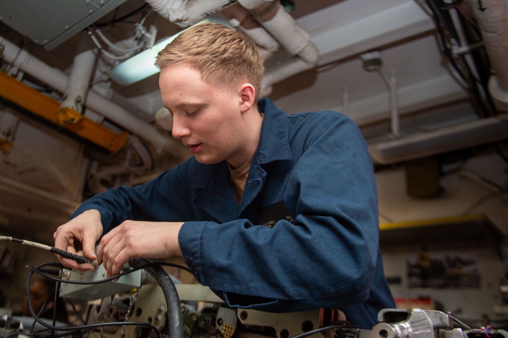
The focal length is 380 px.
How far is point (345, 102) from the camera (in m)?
3.598
